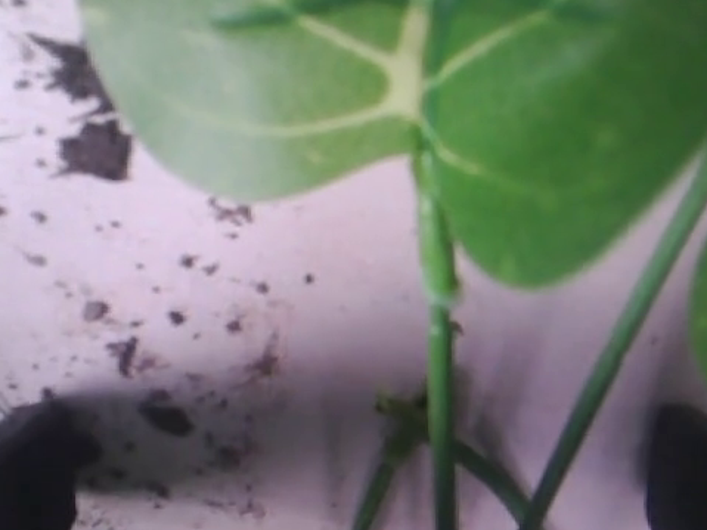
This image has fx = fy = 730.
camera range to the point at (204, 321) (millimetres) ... 116
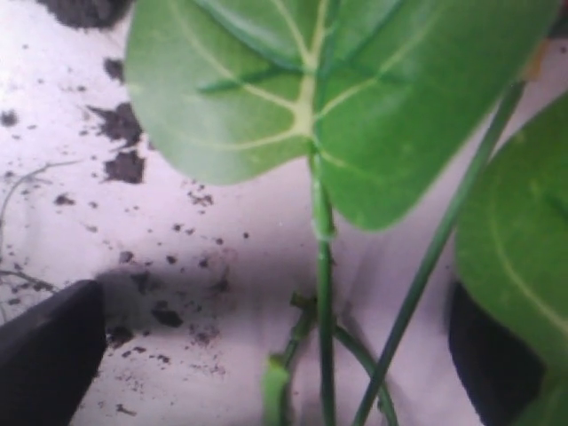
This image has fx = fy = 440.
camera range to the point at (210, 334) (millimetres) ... 131
